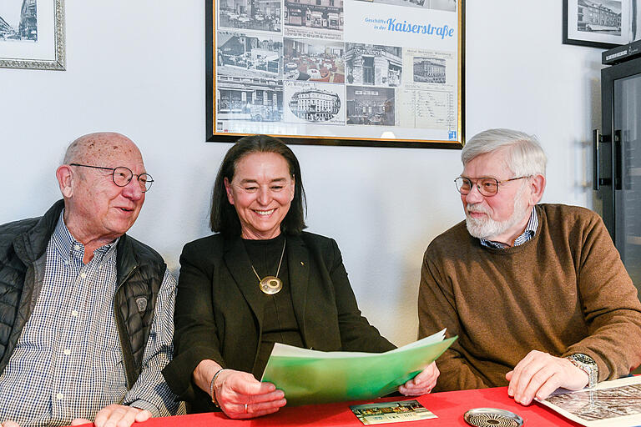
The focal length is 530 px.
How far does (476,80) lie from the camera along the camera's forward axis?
2391mm

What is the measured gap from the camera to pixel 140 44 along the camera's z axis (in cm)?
199

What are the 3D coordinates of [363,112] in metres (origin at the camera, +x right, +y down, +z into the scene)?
(0.18, -0.43, 2.23)

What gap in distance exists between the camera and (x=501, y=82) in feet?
7.95

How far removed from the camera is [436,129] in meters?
2.32

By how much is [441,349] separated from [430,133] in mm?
1432

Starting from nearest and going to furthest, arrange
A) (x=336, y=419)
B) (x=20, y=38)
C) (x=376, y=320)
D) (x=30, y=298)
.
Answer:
1. (x=336, y=419)
2. (x=30, y=298)
3. (x=20, y=38)
4. (x=376, y=320)

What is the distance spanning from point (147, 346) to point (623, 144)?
212 centimetres

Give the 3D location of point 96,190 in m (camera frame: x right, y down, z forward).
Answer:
(-0.66, -0.07, 1.56)

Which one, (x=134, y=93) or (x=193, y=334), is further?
(x=134, y=93)

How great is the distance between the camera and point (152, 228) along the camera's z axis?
6.72 ft

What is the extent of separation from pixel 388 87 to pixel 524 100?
0.68m

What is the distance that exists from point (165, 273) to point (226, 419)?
0.74 meters

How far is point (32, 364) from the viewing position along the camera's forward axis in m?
1.45

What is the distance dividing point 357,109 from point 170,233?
0.91 metres

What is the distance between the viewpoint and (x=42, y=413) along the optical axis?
1426 mm

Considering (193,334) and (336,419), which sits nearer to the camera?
(336,419)

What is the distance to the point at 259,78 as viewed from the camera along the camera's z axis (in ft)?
6.90

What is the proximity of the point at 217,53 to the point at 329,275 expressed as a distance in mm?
971

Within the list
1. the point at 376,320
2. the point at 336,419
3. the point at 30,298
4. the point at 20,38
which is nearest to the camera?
the point at 336,419

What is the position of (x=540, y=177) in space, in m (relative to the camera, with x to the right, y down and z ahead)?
(0.72, -0.12, 1.74)

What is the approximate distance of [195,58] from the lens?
6.71ft

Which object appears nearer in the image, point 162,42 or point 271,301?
point 271,301
